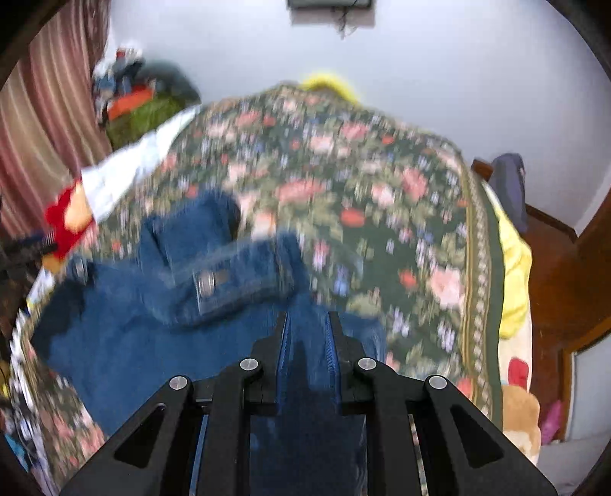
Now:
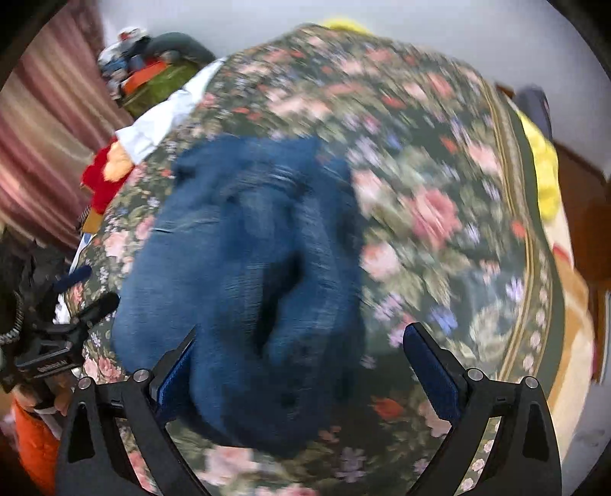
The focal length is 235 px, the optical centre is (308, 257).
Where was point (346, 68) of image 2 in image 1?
[314, 146]
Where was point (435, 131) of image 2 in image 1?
[395, 261]
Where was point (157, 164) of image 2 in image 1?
[109, 233]
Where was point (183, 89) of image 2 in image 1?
[155, 134]
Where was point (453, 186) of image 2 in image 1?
[399, 344]
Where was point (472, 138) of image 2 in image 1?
[438, 262]
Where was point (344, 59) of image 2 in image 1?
[315, 133]
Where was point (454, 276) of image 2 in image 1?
hidden
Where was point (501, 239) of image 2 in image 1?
hidden
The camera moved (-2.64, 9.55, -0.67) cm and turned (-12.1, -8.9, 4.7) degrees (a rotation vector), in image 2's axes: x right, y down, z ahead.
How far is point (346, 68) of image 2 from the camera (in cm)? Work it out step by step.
In image 1: (314, 146)
Lens distortion: too large to triangulate
Depth by eye ≈ 38.9 cm
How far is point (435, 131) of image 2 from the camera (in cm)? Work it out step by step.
In image 1: (395, 261)
Lens distortion: too large to triangulate
Depth by eye ≈ 21.5 cm
